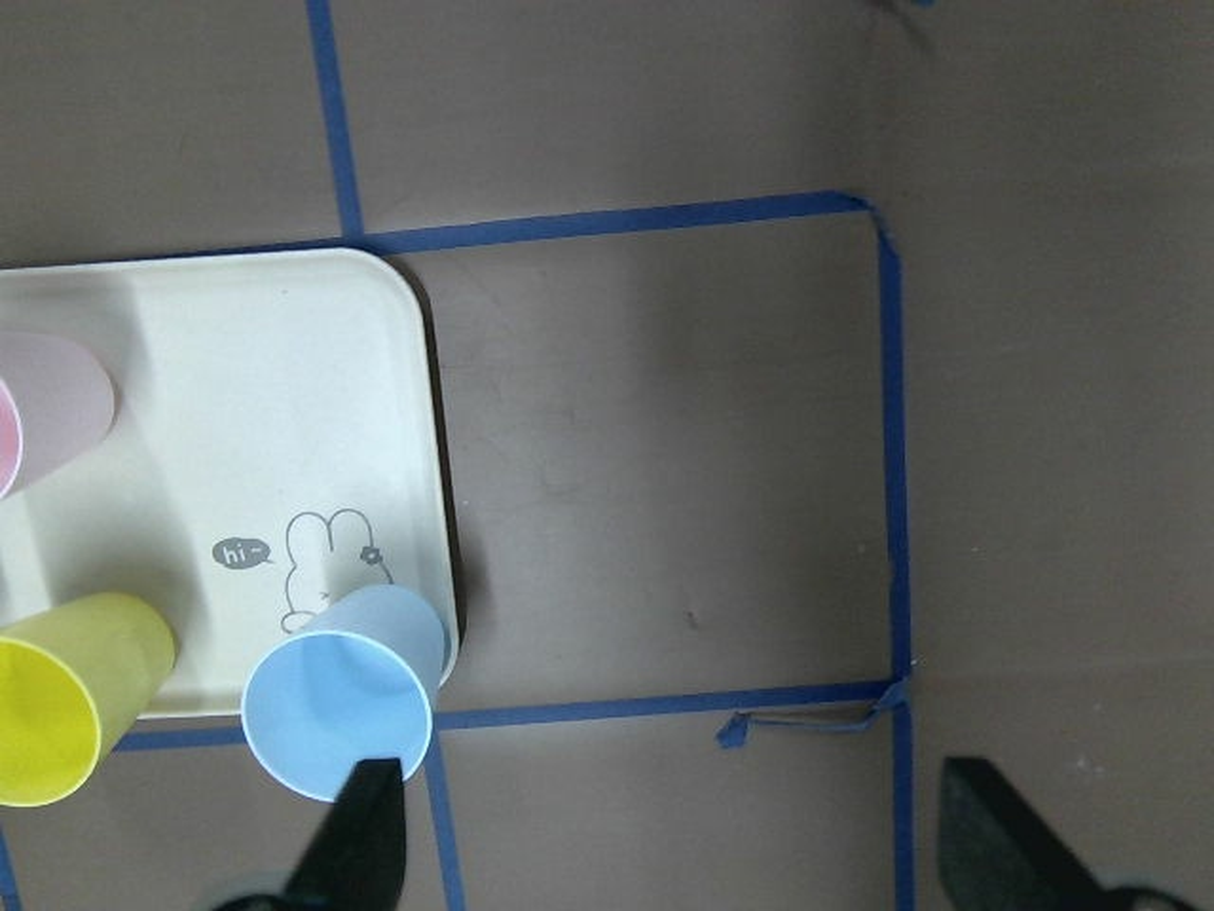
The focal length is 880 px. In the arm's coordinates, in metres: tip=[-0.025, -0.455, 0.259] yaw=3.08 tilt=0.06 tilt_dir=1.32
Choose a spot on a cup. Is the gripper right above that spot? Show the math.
Cup: pixel (86, 663)
Going straight down, the gripper lands at: (647, 486)
Gap right in the picture ≈ -0.234 m
Gap up in the picture ≈ -0.056 m
Picture right, in the arm's axes = (cos(yaw), sin(yaw)) = (cos(3.08), sin(3.08)) = (-0.998, 0.062)
Picture up, in the arm's axes = (-sin(yaw), cos(yaw)) = (-0.062, -0.998)
Move = gap right * picture right + gap up * picture up = -0.234 * (-0.998, 0.062) + (-0.056) * (-0.062, -0.998) = (0.237, 0.041) m
New position = tip + move = (-0.025, -0.455) + (0.237, 0.041) = (0.212, -0.414) m
Distance to move = sqrt(0.237^2 + 0.041^2) = 0.241 m
Lined up (within 0.02 m)? 0.241 >= 0.02, so no
